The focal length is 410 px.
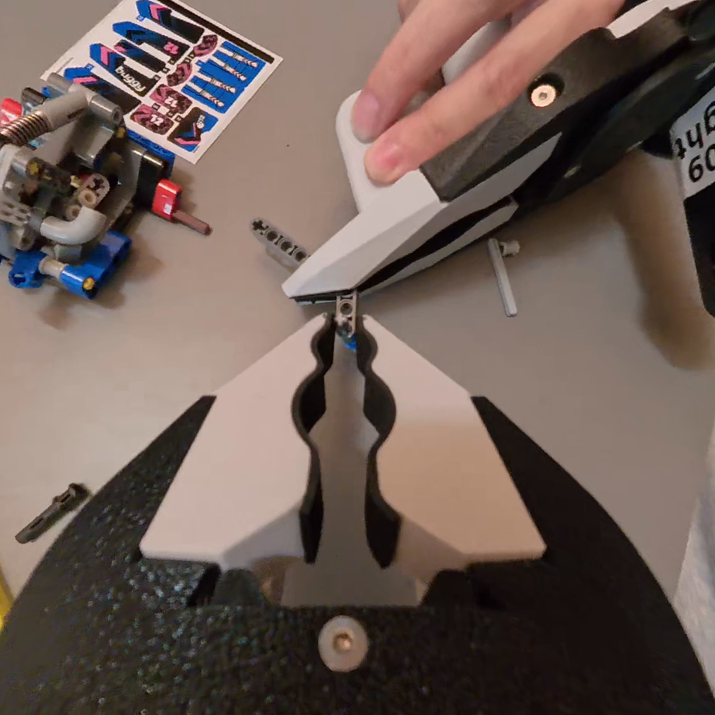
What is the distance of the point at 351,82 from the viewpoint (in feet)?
0.717

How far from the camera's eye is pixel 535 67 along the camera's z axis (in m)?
0.128

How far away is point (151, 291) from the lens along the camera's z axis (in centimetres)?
17.3

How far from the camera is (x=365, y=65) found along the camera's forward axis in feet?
0.732

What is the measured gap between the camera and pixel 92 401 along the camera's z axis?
0.157 meters

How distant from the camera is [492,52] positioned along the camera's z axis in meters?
0.129

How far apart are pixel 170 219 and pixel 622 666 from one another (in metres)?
0.200

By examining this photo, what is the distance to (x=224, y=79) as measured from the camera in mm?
207

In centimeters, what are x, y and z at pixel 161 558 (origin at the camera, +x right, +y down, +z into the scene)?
(-3.1, 3.1, 6.2)

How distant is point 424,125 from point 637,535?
0.184m

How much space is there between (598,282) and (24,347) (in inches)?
10.24

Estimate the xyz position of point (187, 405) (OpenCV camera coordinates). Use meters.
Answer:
(-0.069, 0.019, 0.163)

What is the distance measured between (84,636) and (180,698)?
0.061 ft

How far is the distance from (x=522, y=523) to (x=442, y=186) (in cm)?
9.8

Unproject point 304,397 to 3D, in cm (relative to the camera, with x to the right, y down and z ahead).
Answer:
(-1.3, 1.0, 9.9)

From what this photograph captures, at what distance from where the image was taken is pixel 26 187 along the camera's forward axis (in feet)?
0.441

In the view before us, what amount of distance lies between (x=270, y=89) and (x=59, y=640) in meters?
0.235

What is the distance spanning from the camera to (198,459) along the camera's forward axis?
79mm
